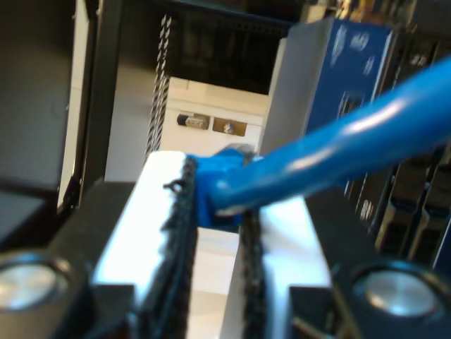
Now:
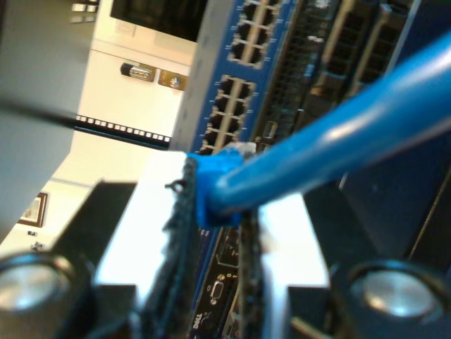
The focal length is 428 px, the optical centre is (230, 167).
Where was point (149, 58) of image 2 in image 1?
[203, 108]
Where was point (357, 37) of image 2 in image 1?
[400, 245]
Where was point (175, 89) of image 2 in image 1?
[229, 134]
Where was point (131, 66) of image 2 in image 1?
[186, 117]
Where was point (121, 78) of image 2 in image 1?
[177, 128]
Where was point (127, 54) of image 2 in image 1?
[181, 106]
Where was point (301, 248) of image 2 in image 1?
moved
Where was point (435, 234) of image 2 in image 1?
out of view
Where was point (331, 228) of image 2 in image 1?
on the gripper
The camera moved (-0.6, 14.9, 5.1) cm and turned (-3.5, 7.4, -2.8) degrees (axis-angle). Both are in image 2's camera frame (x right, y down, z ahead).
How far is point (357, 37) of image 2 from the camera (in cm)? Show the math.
Match in image 1: (400, 245)
Lens distortion: small
With the camera's turn undone = (400, 245) rotated by (3.5, -7.4, 2.8) degrees = (334, 222)
Shift in y = 222 - 37 = 185 px
Pixels from centre = 222 - 167 = 55 px
Depth = (focal length × move down - pixels from centre × move ahead) / shift = (428 × 14.9 - 55 × 5.1) / 185 = (6377.2 - 280.5) / 185 = 6096.7 / 185 = 33.0 cm
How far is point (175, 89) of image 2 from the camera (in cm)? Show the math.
Match in image 1: (229, 134)
Lens distortion: small
With the camera's turn undone = (229, 134) rotated by (3.5, -7.4, 2.8) degrees = (176, 106)
Shift in y = 106 - 89 = 17 px
Pixels from centre = 106 - 167 = -61 px
Depth = (focal length × move down - pixels from centre × move ahead) / shift = (428 × 14.9 - (-61) × 5.1) / 17 = (6377.2 - (-311.1)) / 17 = 6688.3 / 17 = 393.4 cm
